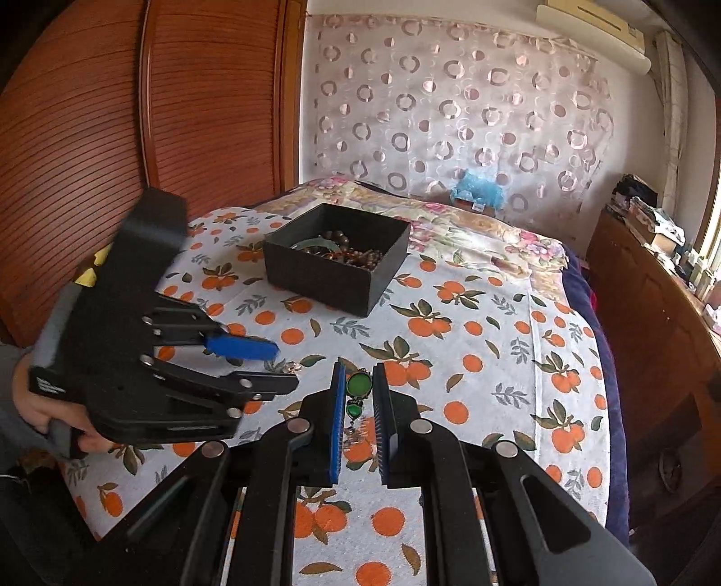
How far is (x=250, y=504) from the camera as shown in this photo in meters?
0.05

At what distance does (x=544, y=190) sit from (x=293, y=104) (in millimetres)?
2035

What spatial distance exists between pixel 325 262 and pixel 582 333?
1.089ft

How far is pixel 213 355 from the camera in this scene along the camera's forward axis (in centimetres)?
22.8

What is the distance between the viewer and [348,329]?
26.5 cm

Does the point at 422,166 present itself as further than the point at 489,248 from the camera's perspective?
Yes

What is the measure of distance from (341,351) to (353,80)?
221.3 centimetres

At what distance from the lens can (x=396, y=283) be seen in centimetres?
32.6

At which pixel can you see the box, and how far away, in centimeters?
(325, 282), 27.0 centimeters

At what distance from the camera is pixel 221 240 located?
38.9cm

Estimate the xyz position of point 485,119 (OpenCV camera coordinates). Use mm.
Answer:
(875, -1276, 1464)

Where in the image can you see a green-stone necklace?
(359,384)

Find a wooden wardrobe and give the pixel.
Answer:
[113, 135]

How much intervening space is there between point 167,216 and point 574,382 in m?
0.34

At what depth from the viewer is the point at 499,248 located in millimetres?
1066

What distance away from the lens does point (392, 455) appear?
7.2 cm

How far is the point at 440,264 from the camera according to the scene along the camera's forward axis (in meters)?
0.36

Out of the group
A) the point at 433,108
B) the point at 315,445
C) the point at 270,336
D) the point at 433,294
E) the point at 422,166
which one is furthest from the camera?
the point at 422,166

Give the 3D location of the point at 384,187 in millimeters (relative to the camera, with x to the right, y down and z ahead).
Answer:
(201, -931, 2085)

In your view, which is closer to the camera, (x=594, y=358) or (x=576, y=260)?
(x=594, y=358)
